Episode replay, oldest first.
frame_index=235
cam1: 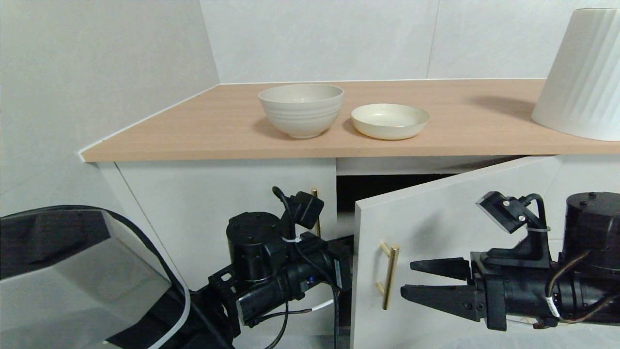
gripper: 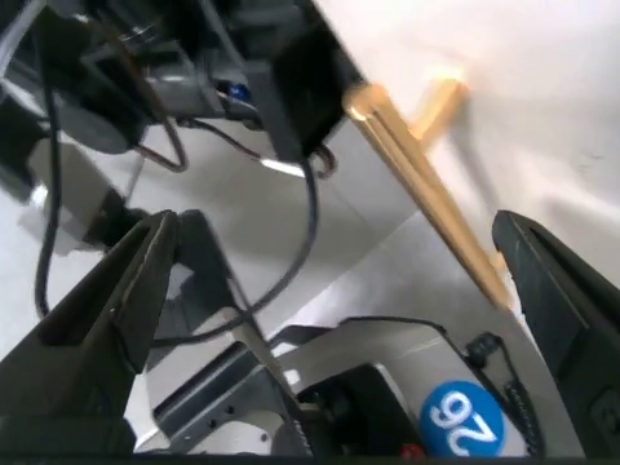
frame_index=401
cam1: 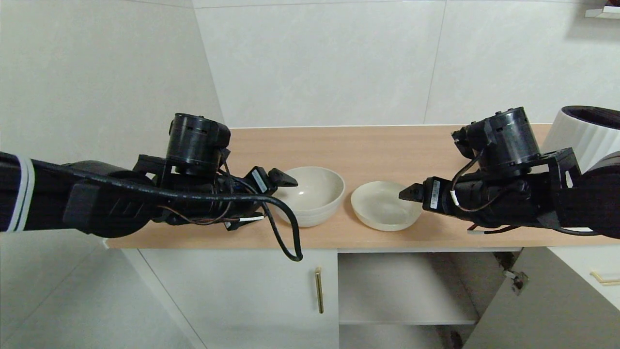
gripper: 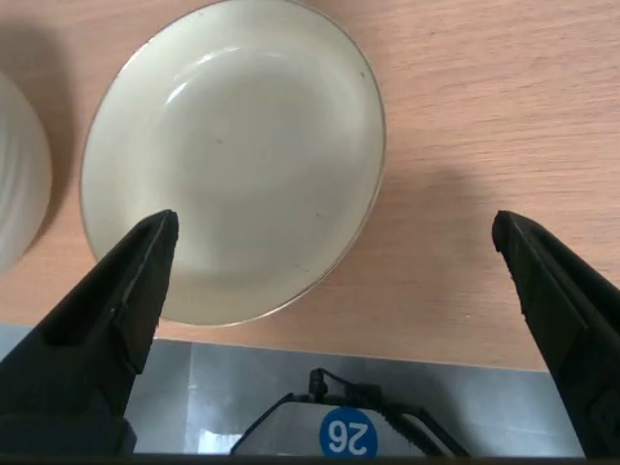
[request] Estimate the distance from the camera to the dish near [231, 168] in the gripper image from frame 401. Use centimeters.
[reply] 20.9 centimetres.
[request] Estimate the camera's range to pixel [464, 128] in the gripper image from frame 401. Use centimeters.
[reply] 18.0 centimetres.
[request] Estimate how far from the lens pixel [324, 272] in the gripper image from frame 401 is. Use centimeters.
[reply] 18.0 centimetres.
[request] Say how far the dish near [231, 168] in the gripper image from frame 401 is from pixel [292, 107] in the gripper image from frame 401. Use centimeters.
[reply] 4.2 centimetres.
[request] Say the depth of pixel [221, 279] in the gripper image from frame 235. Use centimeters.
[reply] 51.7 centimetres.
